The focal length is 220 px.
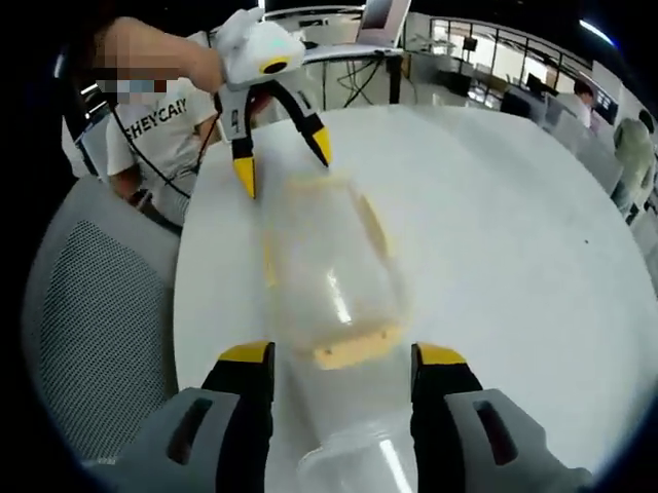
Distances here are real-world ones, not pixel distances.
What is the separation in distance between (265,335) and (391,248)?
5.41 inches

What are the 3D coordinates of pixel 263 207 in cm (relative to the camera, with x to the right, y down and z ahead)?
(-8.9, -5.0, 24.7)

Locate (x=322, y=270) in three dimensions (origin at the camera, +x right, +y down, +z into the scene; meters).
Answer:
(-0.014, 0.019, 0.194)

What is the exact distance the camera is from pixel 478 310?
160 millimetres

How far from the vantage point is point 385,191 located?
0.820 feet

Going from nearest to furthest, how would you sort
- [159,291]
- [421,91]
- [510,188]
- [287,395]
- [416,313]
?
[287,395] → [416,313] → [159,291] → [510,188] → [421,91]

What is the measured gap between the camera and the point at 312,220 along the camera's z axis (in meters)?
0.230

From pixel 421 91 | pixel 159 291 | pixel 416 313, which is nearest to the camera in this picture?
pixel 416 313

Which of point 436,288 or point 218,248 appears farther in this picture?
point 218,248

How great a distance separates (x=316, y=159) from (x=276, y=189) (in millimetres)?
80

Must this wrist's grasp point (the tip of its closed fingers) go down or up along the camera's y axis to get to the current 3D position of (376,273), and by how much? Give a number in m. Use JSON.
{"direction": "up", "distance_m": 0.034}

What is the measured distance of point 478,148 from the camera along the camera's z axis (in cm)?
32.2

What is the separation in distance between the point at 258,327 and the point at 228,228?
12.8 cm

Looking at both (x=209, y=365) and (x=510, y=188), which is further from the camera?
(x=510, y=188)

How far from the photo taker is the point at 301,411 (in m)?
0.127

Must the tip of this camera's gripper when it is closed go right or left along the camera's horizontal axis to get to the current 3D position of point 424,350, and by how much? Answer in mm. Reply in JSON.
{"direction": "right", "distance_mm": 31}

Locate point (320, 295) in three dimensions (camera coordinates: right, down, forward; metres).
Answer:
(-0.015, 0.038, 0.181)

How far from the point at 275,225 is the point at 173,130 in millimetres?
681

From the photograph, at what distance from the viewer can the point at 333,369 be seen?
14.6 centimetres

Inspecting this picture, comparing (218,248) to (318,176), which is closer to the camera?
(218,248)

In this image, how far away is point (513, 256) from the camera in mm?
187

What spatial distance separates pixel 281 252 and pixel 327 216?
63 millimetres

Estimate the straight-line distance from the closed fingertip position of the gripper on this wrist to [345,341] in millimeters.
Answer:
34

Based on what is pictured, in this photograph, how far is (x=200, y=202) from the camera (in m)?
0.269

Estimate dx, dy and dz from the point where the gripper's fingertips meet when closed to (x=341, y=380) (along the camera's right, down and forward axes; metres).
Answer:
(-0.008, 0.041, 0.013)

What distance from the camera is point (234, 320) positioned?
0.170 metres
